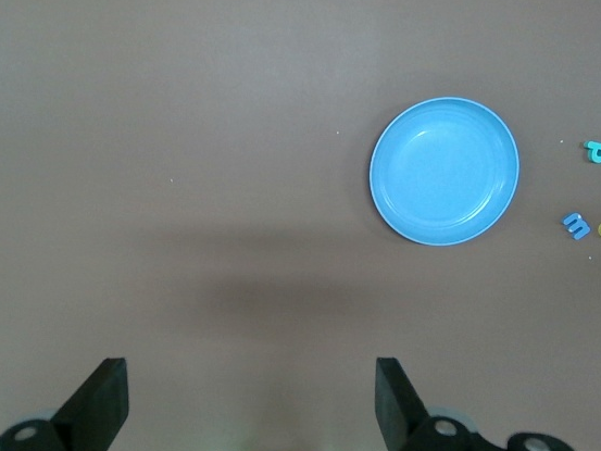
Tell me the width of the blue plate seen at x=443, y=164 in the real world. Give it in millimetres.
It measures about 195 millimetres.
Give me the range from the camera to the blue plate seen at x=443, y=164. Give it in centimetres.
Approximately 57.2 centimetres.
